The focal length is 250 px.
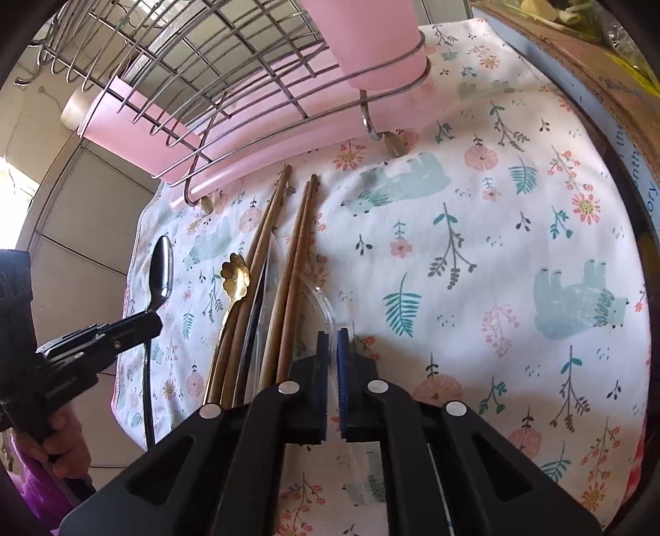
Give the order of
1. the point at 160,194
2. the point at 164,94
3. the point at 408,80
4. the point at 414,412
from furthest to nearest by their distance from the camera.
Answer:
the point at 164,94
the point at 160,194
the point at 408,80
the point at 414,412

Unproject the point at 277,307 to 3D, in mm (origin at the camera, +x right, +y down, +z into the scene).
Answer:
(-30, 20, 138)

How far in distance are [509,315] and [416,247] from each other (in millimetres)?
59

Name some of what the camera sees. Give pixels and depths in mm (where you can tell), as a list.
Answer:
- gold flower-ended spoon (234, 276): 151 mm
- clear plastic utensil (320, 303)
- cloth (495, 231): 109 mm
- dark utensil (256, 313): 150 mm

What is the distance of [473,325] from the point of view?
10.3 cm

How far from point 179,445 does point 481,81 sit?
0.903 feet

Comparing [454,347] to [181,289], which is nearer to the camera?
[454,347]

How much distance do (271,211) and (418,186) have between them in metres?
0.101

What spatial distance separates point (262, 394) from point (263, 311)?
80mm

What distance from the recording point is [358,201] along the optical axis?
0.495 ft

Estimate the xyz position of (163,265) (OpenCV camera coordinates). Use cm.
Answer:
(-11.7, -0.5, 15.0)

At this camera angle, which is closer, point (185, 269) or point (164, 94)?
point (185, 269)

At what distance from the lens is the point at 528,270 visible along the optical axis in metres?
0.097

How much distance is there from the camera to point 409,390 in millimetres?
106

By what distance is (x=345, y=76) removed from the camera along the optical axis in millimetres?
111

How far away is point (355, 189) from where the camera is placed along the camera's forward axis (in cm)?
15.6

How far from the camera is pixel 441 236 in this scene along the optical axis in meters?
0.122

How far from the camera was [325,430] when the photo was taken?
70 mm
